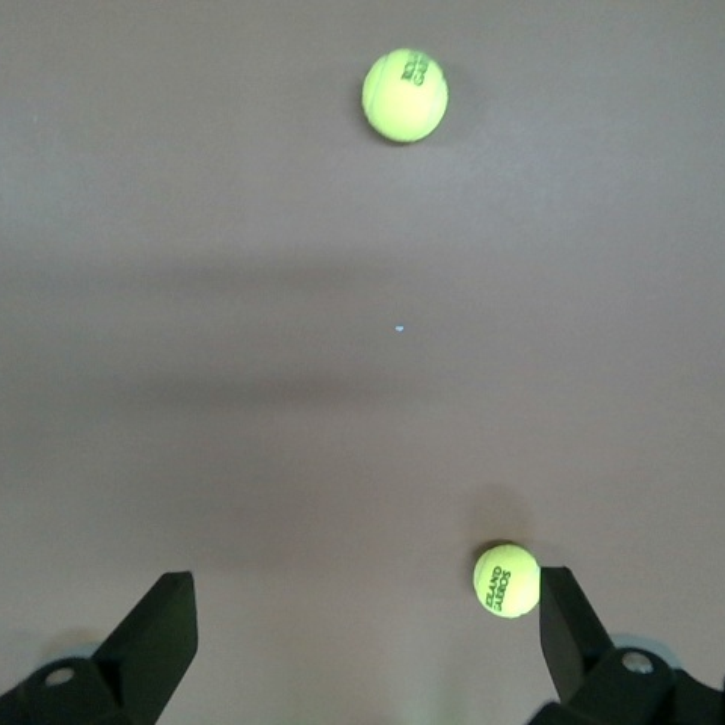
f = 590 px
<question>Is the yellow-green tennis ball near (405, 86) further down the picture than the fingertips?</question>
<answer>no</answer>
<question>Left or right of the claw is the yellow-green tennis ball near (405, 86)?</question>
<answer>right</answer>
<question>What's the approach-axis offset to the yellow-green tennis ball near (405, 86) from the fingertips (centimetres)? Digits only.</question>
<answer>31.3</answer>
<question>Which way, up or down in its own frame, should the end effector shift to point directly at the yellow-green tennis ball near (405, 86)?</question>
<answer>up</answer>
